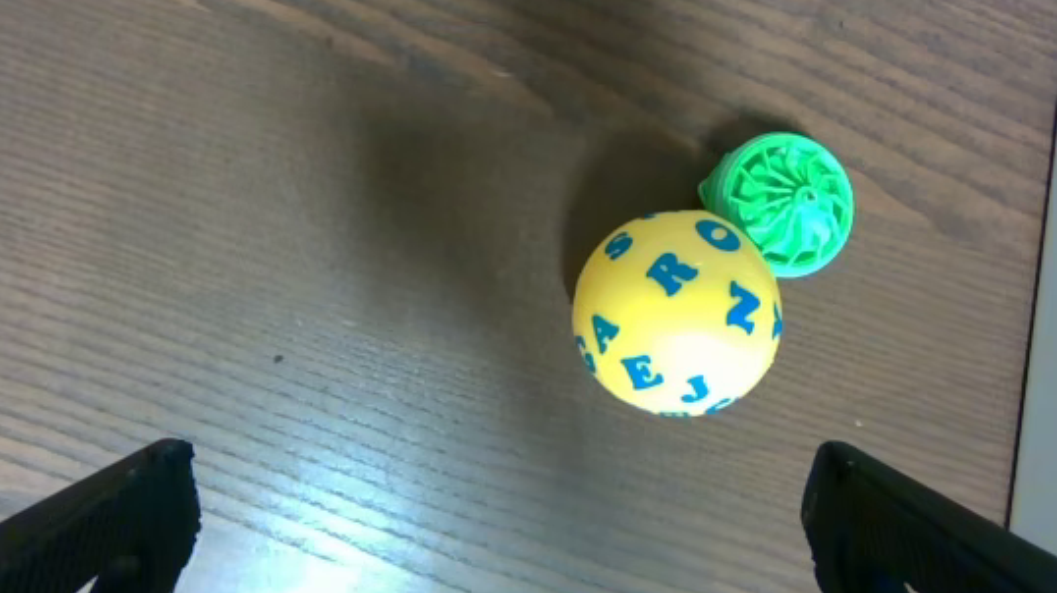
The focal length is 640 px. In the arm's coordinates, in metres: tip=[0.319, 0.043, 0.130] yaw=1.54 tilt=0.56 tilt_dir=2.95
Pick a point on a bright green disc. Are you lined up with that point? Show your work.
Bright green disc: pixel (777, 187)
Where the gripper would land: (449, 379)
Error right in the picture ≈ 0.111 m
Error up in the picture ≈ 0.068 m
Picture right, in the arm's axes = (cos(yaw), sin(yaw)) = (cos(1.54), sin(1.54)) = (0.031, 1.000)
Picture up, in the arm's axes = (-sin(yaw), cos(yaw)) = (-1.000, 0.031)
Move = error right × picture right + error up × picture up = 0.111 × (0.031, 1.000) + 0.068 × (-1.000, 0.031) = (-0.065, 0.113) m
Goal = tip + move = (0.319, 0.043) + (-0.065, 0.113) = (0.254, 0.156) m
Distance to move = √((-0.065)² + 0.113²) = 0.130 m
Lined up (within 0.02 m)? 0.130 ≥ 0.02, so no
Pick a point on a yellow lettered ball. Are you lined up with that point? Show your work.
Yellow lettered ball: pixel (676, 291)
Where the gripper would land: (449, 379)
Error right in the picture ≈ 0.062 m
Error up in the picture ≈ 0.031 m
Picture right, in the arm's axes = (cos(yaw), sin(yaw)) = (cos(1.54), sin(1.54)) = (0.031, 1.000)
Picture up, in the arm's axes = (-sin(yaw), cos(yaw)) = (-1.000, 0.031)
Move = error right × picture right + error up × picture up = 0.062 × (0.031, 1.000) + 0.031 × (-1.000, 0.031) = (-0.029, 0.063) m
Goal = tip + move = (0.319, 0.043) + (-0.029, 0.063) = (0.290, 0.106) m
Distance to move = √((-0.029)² + 0.063²) = 0.069 m
Lined up (within 0.02 m)? 0.069 ≥ 0.02, so no
